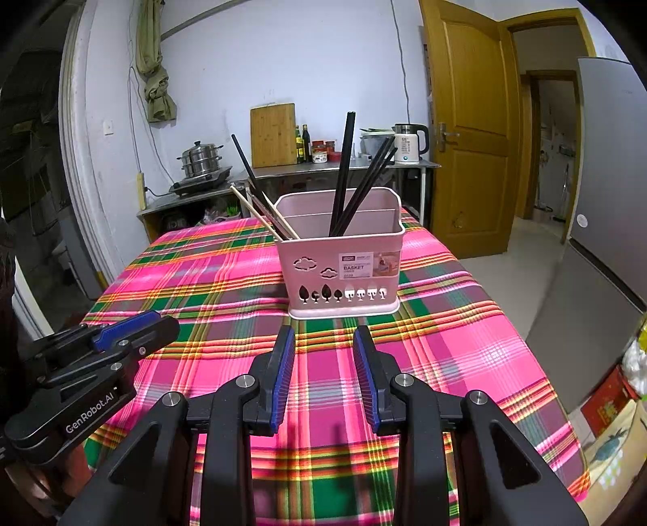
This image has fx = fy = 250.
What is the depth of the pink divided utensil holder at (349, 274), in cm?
28.5
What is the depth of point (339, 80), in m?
1.348
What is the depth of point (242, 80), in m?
1.295
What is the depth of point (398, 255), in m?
0.275
